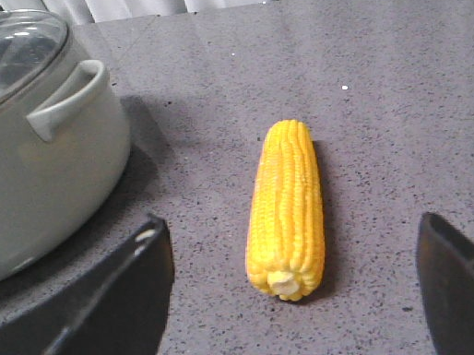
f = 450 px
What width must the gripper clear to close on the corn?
4.8 centimeters
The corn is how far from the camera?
27.2 centimeters
